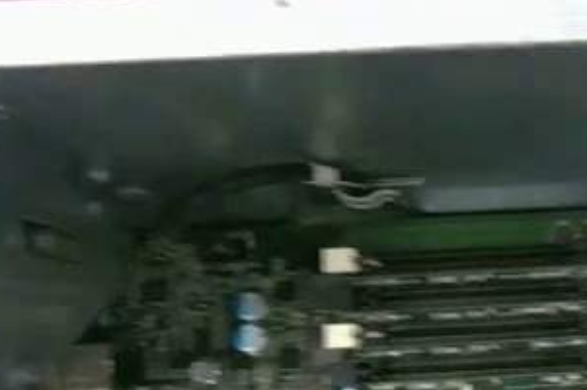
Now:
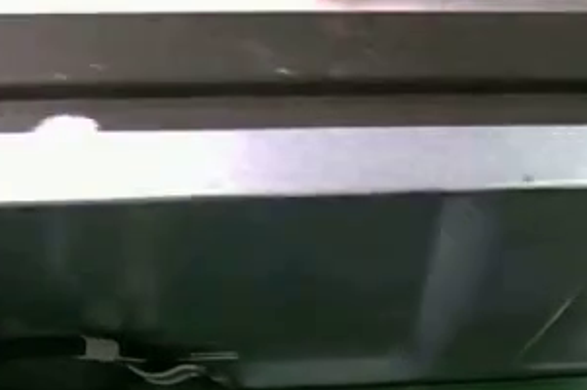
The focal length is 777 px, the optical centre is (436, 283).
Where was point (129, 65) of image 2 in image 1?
out of view
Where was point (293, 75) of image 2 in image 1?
out of view
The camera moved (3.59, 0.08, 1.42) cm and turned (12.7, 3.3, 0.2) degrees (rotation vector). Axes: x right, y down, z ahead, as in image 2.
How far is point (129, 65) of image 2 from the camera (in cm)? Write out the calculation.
Same point in image 1: out of view, so can't triangulate
Depth ≈ 7.0 cm
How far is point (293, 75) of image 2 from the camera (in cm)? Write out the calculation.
Same point in image 1: out of view, so can't triangulate
Depth ≈ 7.1 cm
